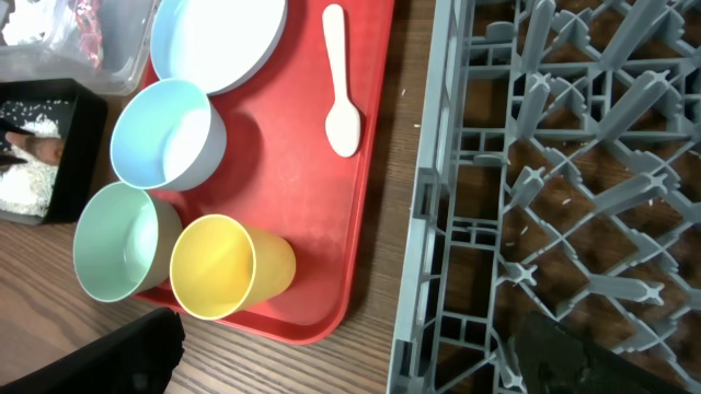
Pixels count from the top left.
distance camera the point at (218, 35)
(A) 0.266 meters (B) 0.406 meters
(B) 0.406 meters
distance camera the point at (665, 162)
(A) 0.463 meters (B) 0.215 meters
(B) 0.215 meters
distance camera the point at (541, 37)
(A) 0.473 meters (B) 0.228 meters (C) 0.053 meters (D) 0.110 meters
(B) 0.228 meters
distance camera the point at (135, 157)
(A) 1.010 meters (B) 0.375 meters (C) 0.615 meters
(B) 0.375 meters
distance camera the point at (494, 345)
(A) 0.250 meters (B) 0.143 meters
(A) 0.250 meters
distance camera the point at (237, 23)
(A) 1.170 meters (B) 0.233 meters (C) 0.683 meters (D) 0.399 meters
(D) 0.399 meters
